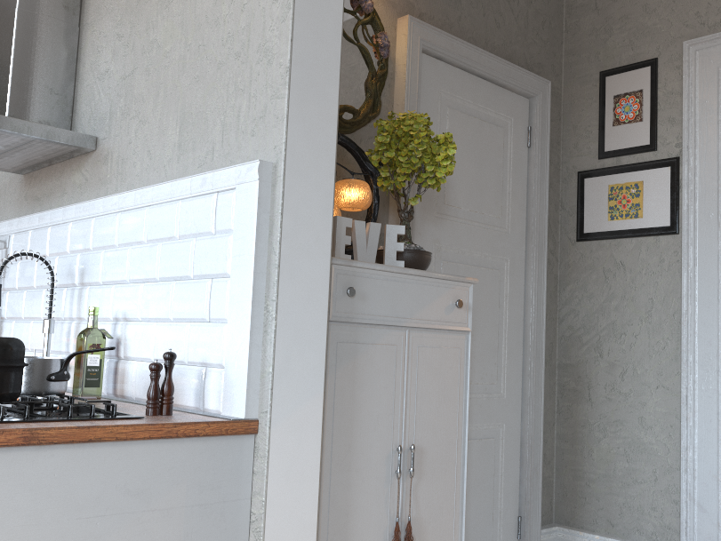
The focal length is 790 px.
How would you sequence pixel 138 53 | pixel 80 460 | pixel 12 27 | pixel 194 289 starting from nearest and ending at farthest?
1. pixel 80 460
2. pixel 194 289
3. pixel 138 53
4. pixel 12 27

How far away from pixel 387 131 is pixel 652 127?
1.44 m

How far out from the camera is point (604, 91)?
3.59 metres

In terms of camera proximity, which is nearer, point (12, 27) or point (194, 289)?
point (194, 289)

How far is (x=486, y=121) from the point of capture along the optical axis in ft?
10.9

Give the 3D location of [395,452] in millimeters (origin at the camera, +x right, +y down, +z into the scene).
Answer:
(102, 537, 2319)

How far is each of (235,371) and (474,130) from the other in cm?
170

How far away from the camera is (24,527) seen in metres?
1.60

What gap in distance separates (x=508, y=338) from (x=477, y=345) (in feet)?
0.71

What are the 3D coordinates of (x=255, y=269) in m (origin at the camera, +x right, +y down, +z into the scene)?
(-0.27, 0.00, 2.01)

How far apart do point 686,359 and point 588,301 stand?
0.52m

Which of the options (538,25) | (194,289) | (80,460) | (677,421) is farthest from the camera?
(538,25)

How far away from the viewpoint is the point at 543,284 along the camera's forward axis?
11.5ft

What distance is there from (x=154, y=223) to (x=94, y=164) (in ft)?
2.04

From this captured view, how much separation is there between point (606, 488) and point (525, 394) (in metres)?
0.53

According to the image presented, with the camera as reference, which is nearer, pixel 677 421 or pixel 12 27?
pixel 12 27

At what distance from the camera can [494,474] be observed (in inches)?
129

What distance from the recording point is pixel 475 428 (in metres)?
3.19

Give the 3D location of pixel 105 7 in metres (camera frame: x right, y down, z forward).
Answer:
(-0.95, -0.98, 2.94)

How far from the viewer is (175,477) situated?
1.84 meters

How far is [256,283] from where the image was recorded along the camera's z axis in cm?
201

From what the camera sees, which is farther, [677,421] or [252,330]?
[677,421]

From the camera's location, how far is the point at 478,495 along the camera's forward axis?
3189mm
